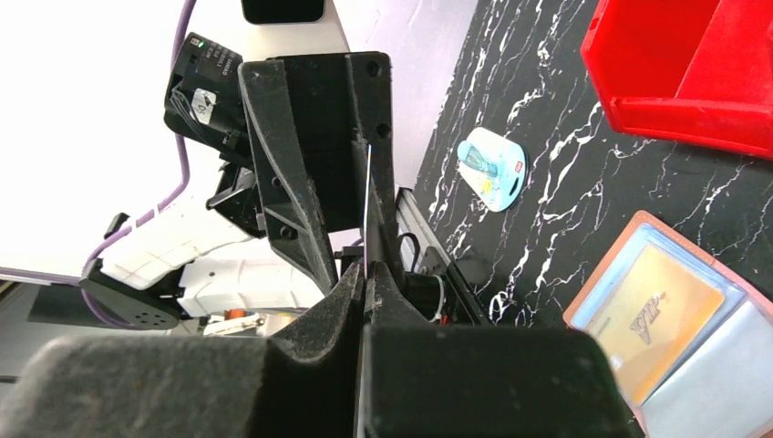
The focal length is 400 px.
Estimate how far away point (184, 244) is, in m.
0.385
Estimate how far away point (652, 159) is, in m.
0.277
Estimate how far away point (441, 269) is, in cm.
55.8
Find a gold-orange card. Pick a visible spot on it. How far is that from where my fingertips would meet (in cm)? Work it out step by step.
Where the fingertips would meet: pixel (366, 270), depth ≈ 14.9 cm
Gold-orange card: pixel (661, 305), depth ≈ 23.7 cm
Forward = object depth - fingertip depth = 23.7 - 14.9 = 8.8 cm
Right of the fingertips ≈ 17.4 cm
Down from the fingertips ≈ 3.2 cm
Total distance = √(forward² + right² + down²) = √(8.8² + 17.4² + 3.2²) = 19.8 cm
